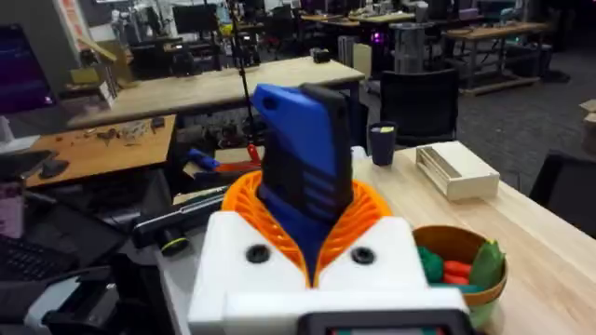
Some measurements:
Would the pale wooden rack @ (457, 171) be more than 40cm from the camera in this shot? yes
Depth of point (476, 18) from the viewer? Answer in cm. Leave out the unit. 427.7
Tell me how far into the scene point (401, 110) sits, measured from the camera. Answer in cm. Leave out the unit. 184.7
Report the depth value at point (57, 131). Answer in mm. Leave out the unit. 1964
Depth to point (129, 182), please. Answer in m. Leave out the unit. 1.526
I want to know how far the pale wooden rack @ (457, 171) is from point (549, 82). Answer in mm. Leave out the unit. 4376
